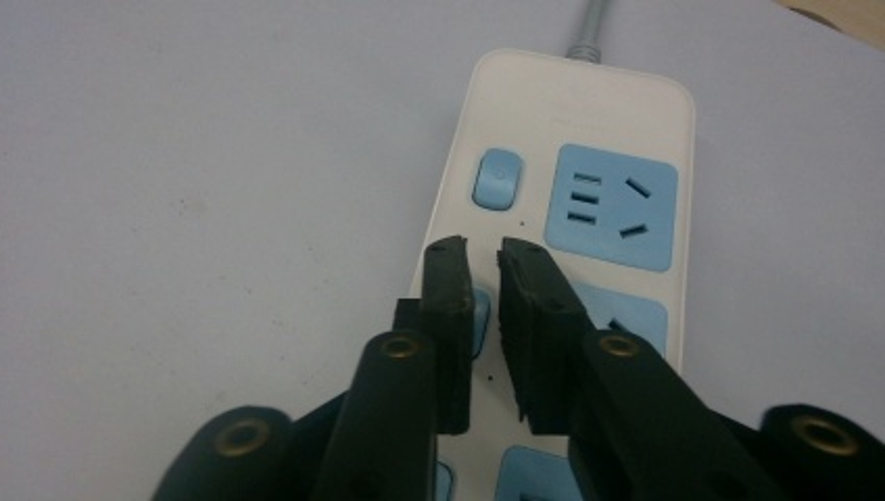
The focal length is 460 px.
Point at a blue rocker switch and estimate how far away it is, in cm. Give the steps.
Pixel: (497, 178)
Edge pixels: (479, 175), (515, 184)
Apparent size = √((515 − 479)² + (184 − 175)²) = 37 px
Physical size ≈ 1.0 cm
Depth = focal length × physical size / apparent size = 460 × 1.0 / 37 = 12.4 cm
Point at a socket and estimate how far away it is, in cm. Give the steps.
Pixel: (616, 205)
Edge pixels: (552, 195), (673, 219)
Apparent size = √((673 − 552)² + (219 − 195)²) = 123 px
Physical size ≈ 3.3 cm
Depth = focal length × physical size / apparent size = 460 × 3.3 / 123 = 12.3 cm
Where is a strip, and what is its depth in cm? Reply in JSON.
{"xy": [616, 134], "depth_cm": 13.3}
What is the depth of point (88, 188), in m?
0.164
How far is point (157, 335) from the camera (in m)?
0.144
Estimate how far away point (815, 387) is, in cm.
13.4
